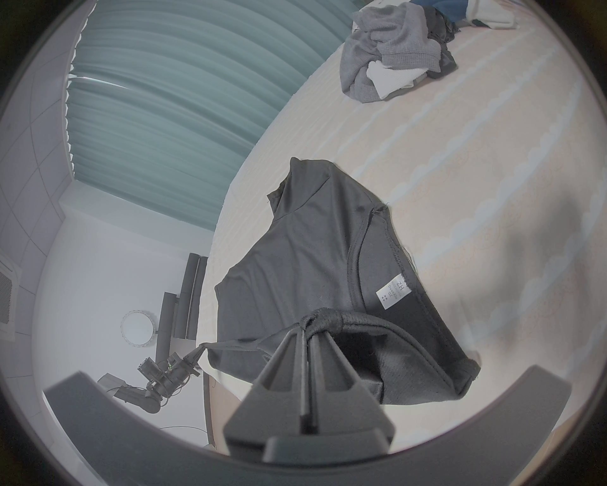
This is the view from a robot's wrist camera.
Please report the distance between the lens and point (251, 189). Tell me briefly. Relative to the camera, point (251, 189) sits at a depth of 694 mm.
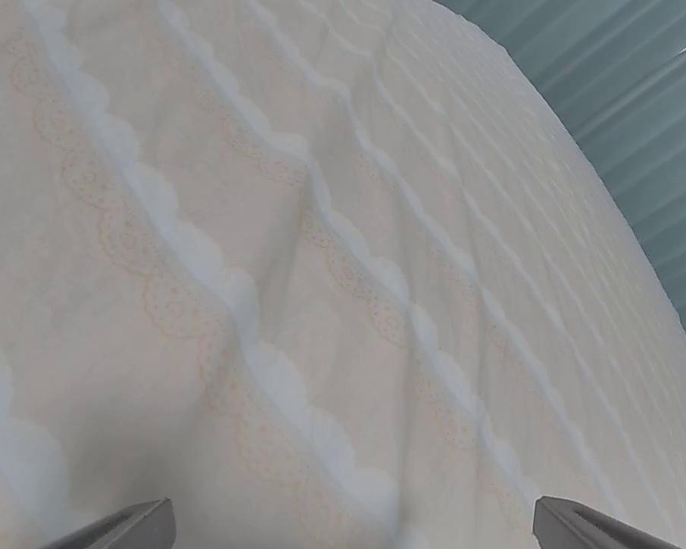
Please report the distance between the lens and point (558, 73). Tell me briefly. Relative to the camera, point (558, 73) sits at a depth of 1208 mm.
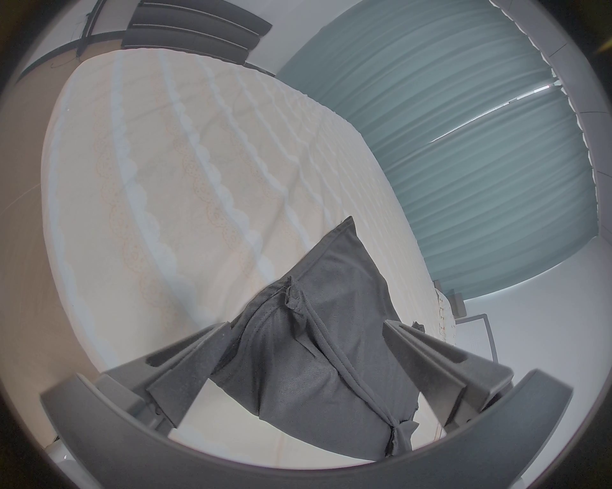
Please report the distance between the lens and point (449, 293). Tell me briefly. Relative to the camera, point (449, 293) sits at a depth of 1486 mm.
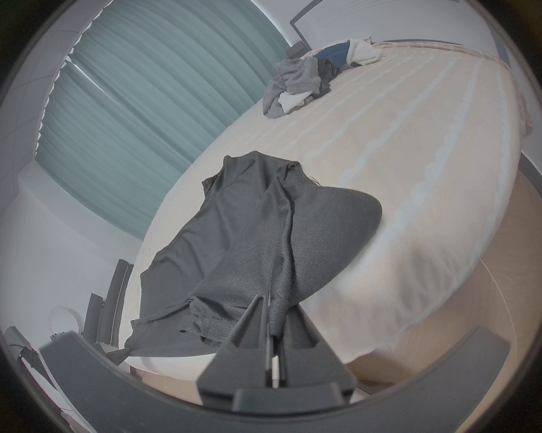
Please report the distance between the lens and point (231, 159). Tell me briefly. Relative to the camera, point (231, 159) sits at a depth of 375 mm.
